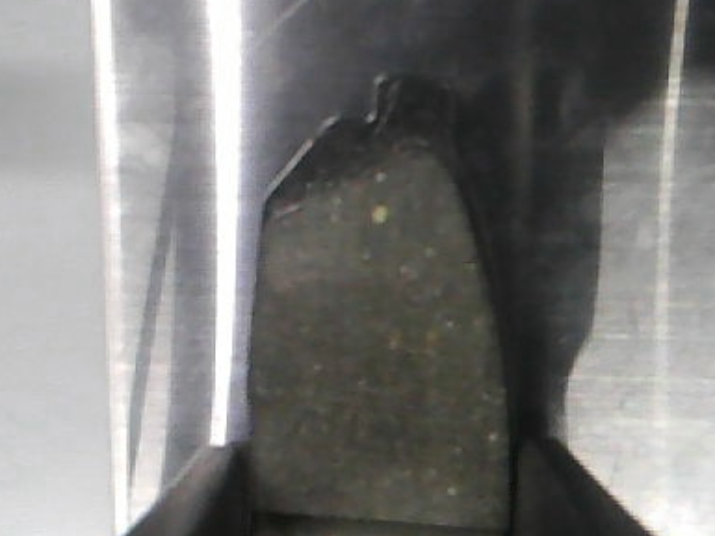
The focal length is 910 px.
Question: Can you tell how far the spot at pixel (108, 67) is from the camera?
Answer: Somewhere near 0.126 m.

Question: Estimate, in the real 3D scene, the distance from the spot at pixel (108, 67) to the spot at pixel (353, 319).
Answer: Just about 0.049 m.

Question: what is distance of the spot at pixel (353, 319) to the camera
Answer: About 0.112 m.

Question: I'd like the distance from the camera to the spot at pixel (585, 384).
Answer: It's about 0.125 m away.

